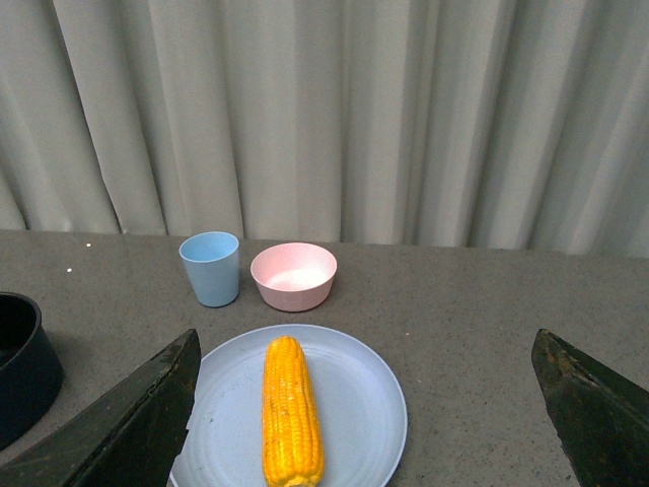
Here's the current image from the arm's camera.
Of the two, the spot at pixel (472,186) and the spot at pixel (446,454), the farther is the spot at pixel (472,186).
The camera depth at the spot at pixel (306,239) is 719 millimeters.
Comparing the spot at pixel (519,202) and the spot at pixel (286,376), the more distant object is the spot at pixel (519,202).
The distance between the lens and the spot at pixel (362,358) is 444 millimeters.
Seen from the camera, the spot at pixel (426,276) lies at a depth of 624 millimeters.
